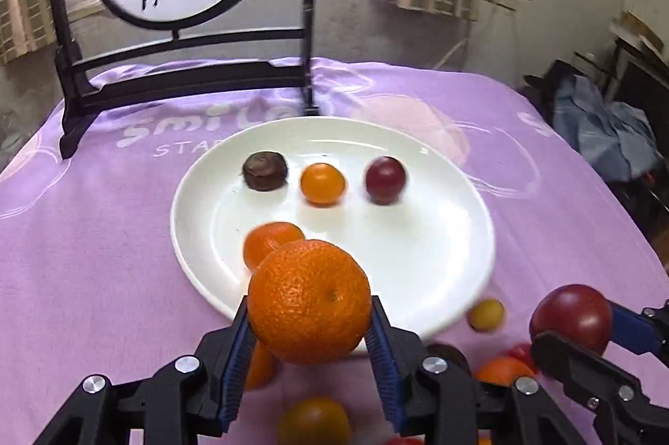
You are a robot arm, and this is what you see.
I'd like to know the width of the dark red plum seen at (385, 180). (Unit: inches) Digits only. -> 1.5
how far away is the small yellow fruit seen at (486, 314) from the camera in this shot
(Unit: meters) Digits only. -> 0.191
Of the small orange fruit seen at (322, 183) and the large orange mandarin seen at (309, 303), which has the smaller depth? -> large orange mandarin
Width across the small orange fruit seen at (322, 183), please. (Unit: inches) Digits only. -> 1.5
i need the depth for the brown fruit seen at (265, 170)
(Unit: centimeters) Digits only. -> 27.3
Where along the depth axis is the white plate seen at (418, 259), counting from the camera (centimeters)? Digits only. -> 23.7
